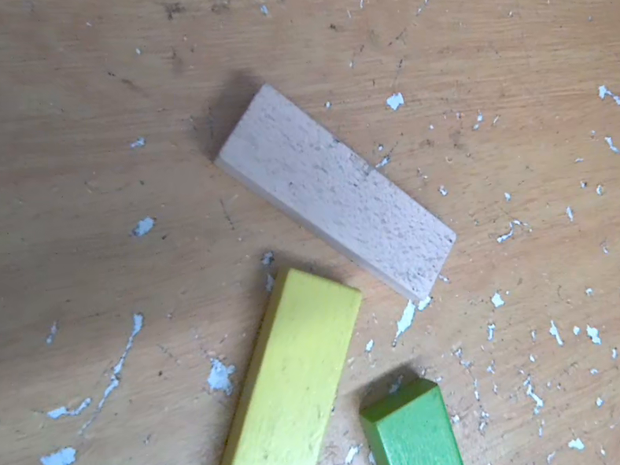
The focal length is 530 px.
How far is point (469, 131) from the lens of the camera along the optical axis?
8.73 inches

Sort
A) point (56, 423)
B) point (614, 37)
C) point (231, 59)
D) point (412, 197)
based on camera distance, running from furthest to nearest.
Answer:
point (614, 37) > point (412, 197) > point (231, 59) > point (56, 423)

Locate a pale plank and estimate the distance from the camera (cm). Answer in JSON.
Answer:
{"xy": [335, 192], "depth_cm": 18.8}

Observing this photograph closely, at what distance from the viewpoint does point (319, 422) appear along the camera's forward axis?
0.183 m

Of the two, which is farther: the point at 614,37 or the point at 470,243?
the point at 614,37

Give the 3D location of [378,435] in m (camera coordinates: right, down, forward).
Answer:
(0.026, 0.070, 0.191)

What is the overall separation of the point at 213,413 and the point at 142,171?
0.079 metres

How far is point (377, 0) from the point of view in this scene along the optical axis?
0.210 m

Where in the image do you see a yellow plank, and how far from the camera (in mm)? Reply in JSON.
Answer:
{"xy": [282, 416], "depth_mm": 179}

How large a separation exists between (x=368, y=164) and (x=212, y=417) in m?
0.103

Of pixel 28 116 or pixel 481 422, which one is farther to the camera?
pixel 481 422

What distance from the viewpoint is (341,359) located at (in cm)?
18.6

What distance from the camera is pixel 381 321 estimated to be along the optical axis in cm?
20.7

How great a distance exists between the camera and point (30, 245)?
0.171 meters

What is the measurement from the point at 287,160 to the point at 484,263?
0.325 feet

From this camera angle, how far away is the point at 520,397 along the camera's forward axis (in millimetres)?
226

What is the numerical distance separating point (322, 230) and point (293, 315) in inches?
1.14

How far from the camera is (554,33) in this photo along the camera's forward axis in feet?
0.783

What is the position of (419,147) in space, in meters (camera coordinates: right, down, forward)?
(0.047, -0.033, 0.214)
